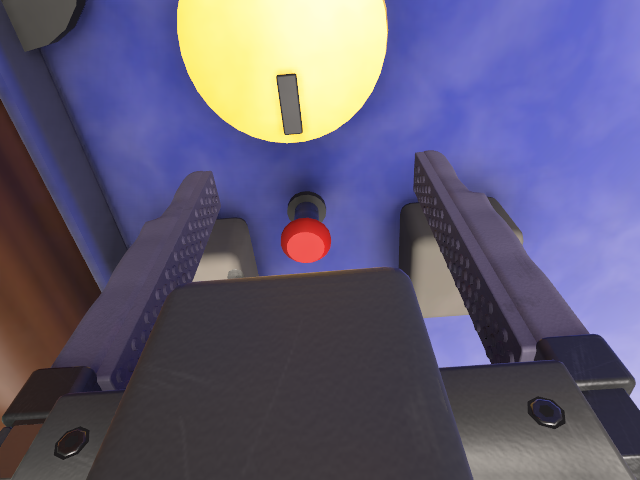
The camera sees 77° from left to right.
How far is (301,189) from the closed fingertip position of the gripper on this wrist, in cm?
12.0

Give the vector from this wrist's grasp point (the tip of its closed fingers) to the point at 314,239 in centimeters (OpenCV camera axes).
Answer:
(-0.1, 2.4, 6.5)

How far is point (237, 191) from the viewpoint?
28.7 cm

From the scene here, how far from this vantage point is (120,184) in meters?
0.282

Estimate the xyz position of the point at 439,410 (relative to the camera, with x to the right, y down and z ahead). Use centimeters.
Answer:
(1.0, 1.5, 3.4)

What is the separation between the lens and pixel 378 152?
0.891 ft

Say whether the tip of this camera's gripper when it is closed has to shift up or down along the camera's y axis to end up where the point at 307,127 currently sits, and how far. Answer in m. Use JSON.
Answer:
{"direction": "up", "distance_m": 0.035}

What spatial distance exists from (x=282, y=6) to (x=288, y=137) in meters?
0.062

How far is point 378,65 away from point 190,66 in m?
0.093

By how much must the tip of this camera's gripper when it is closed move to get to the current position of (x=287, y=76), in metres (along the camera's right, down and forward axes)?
(-0.014, -0.055, 0.030)

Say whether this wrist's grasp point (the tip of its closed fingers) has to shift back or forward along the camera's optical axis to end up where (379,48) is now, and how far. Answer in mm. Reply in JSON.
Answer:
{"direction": "forward", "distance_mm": 29}

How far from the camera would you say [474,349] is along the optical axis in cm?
38.4

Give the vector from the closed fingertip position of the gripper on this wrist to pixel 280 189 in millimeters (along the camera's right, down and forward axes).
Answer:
(-26, -11, 119)

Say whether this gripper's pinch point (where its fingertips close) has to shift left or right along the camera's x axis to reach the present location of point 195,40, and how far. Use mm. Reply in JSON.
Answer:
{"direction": "left", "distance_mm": 57}

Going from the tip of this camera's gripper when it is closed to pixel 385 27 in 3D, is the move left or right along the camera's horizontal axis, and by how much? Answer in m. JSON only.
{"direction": "right", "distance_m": 0.033}

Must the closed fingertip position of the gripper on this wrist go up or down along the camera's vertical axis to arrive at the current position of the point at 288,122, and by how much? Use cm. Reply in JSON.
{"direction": "up", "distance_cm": 3.6}

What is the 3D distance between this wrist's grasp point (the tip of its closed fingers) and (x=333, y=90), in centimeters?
6.3

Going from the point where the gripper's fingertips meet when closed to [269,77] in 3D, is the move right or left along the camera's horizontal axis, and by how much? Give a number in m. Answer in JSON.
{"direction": "left", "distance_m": 0.023}

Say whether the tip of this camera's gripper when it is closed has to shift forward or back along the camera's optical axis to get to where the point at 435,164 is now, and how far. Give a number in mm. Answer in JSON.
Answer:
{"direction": "back", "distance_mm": 19}

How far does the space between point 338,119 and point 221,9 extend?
7.5 centimetres
